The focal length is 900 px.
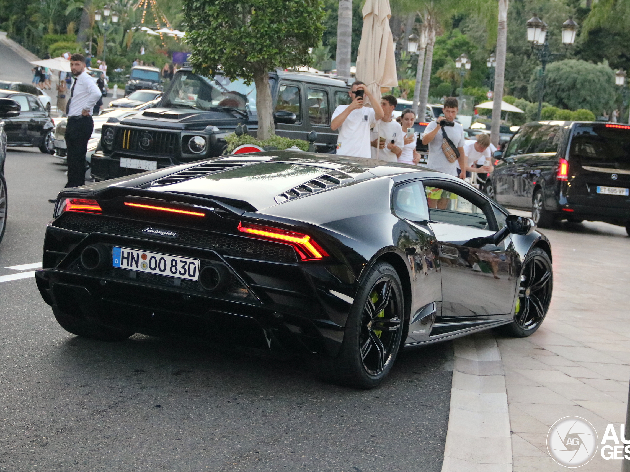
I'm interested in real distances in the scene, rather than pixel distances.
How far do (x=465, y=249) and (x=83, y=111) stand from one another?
788 cm

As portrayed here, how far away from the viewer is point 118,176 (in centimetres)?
1285

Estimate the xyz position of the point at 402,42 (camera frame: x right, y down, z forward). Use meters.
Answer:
(6.42, -14.24, 66.21)

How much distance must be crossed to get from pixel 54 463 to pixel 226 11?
1110 cm

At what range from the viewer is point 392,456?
4.06 metres

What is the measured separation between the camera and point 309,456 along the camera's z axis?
393 centimetres

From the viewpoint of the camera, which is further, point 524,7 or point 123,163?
point 524,7

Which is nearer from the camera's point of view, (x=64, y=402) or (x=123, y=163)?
(x=64, y=402)

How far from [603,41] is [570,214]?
52634 millimetres

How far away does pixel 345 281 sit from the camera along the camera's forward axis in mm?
4581

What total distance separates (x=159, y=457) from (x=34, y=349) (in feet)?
6.13

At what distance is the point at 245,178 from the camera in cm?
523

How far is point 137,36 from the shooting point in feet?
249

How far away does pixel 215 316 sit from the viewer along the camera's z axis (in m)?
4.56

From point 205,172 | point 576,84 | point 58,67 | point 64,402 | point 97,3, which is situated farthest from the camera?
point 97,3

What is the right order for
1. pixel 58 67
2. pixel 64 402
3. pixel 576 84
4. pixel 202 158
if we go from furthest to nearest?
pixel 576 84 → pixel 58 67 → pixel 202 158 → pixel 64 402

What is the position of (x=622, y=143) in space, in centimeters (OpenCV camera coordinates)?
(527, -158, 1541)

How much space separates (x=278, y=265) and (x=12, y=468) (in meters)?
1.58

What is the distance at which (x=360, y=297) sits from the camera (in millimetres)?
4666

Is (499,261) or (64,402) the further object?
(499,261)

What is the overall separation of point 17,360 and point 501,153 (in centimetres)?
1476

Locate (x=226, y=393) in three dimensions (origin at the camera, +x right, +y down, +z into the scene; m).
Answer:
(-0.47, 0.83, 4.73)

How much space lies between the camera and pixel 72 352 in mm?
5307
